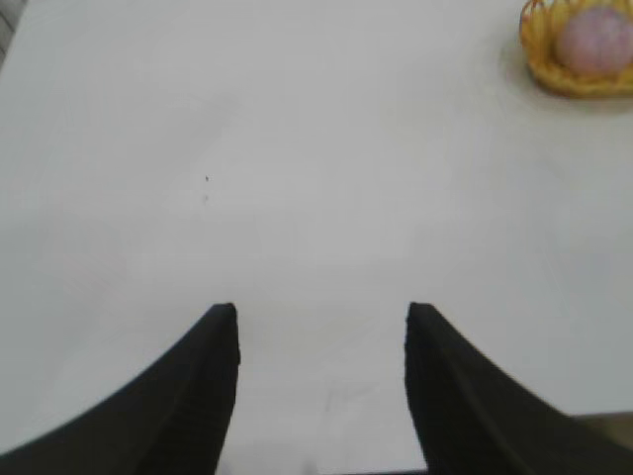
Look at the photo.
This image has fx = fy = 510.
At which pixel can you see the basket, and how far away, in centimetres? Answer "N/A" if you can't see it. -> (539,51), 43 cm
